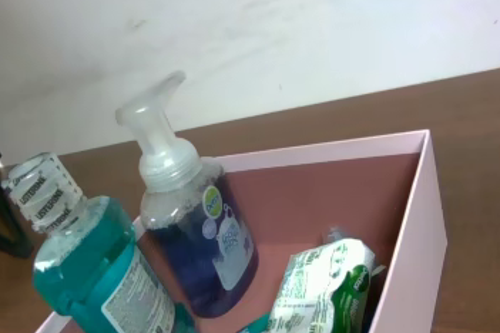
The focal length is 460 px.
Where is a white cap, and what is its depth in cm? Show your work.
Pixel: (171, 164)
Edges: (147, 90), (187, 181)
Size in pixels = √((187 − 147)² + (181 − 90)²) = 99 px
True size ≈ 6.5 cm
Distance from the camera = focal length × true size ÷ size in pixels = 460 × 6.5 ÷ 99 = 30.2 cm
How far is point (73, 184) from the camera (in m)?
0.248
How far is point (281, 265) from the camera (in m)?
0.384
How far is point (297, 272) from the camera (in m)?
0.292
